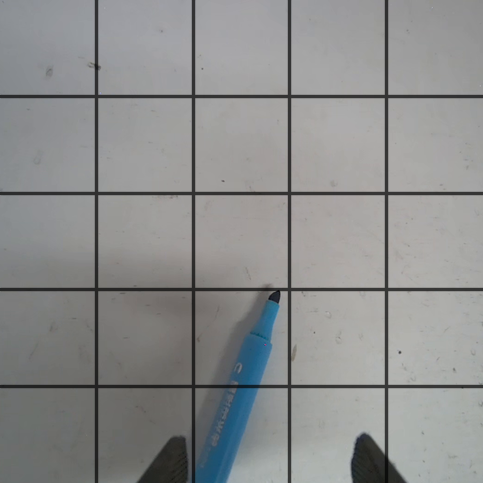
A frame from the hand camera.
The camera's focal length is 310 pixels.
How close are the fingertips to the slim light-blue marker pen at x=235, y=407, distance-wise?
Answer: 52 mm.
